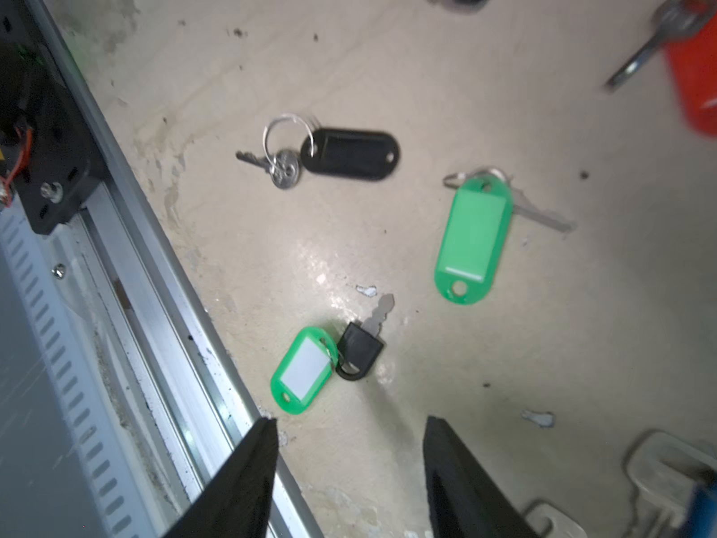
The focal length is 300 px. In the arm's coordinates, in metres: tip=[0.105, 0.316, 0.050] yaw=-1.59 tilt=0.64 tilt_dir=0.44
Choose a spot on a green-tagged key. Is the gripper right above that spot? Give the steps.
Green-tagged key: pixel (305, 368)
Where the gripper would land: (380, 397)
Gap right in the picture ≈ -0.033 m
Gap up in the picture ≈ 0.011 m
Picture right, in the arm's axes = (cos(yaw), sin(yaw)) = (cos(-1.59), sin(-1.59)) = (-0.019, -1.000)
Picture up, in the arm's axes = (-sin(yaw), cos(yaw)) = (1.000, -0.019)
Move = gap right · picture right + gap up · picture up = -0.033 · (-0.019, -1.000) + 0.011 · (1.000, -0.019) = (0.012, 0.033) m
Goal = tip + move = (0.105, 0.316) + (0.012, 0.033) = (0.117, 0.349) m
Distance to move = √(0.012² + 0.033²) = 0.035 m
Lined up (within 0.02 m)? 0.035 ≥ 0.02, so no
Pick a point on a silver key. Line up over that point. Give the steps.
Silver key: pixel (682, 17)
Where the gripper would land: (380, 397)
Gap right in the picture ≈ 0.107 m
Gap up in the picture ≈ 0.128 m
Picture right, in the arm's axes = (cos(yaw), sin(yaw)) = (cos(-1.59), sin(-1.59)) = (-0.019, -1.000)
Picture up, in the arm's axes = (-sin(yaw), cos(yaw)) = (1.000, -0.019)
Move = gap right · picture right + gap up · picture up = 0.107 · (-0.019, -1.000) + 0.128 · (1.000, -0.019) = (0.126, -0.109) m
Goal = tip + move = (0.105, 0.316) + (0.126, -0.109) = (0.231, 0.207) m
Distance to move = √(0.126² + (-0.109)²) = 0.167 m
Already lined up (within 0.02 m)? 0.167 ≥ 0.02, so no
